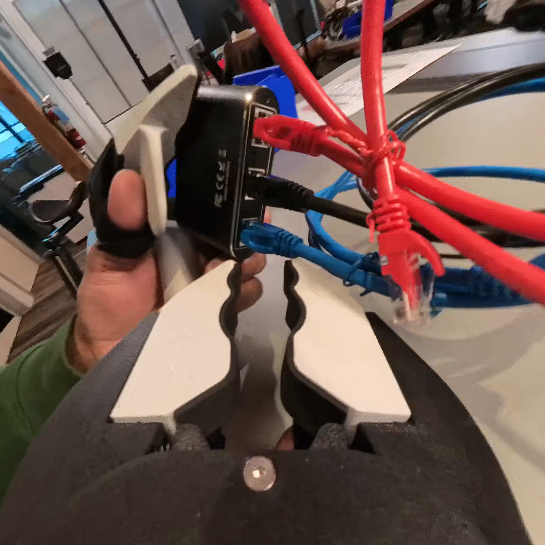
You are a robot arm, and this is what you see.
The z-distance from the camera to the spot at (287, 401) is 7.6 centimeters.
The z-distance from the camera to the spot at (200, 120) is 13.6 centimeters.
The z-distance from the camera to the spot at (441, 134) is 32.3 centimeters.
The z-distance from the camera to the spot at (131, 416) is 6.1 centimeters.
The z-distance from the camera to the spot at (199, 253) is 17.9 centimeters.
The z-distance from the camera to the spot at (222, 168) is 13.4 centimeters.
